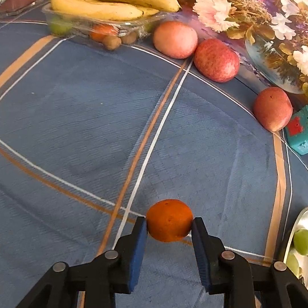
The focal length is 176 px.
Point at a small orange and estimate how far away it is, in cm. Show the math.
Pixel: (169, 220)
Edge pixels: (167, 198), (172, 242)
Apparent size = √((172 − 167)² + (242 − 198)²) = 44 px
True size ≈ 3.2 cm
Depth = focal length × true size / apparent size = 176 × 3.2 / 44 = 12.8 cm
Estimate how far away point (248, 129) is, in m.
0.25
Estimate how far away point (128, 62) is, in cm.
20.4
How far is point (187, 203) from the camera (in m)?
0.18
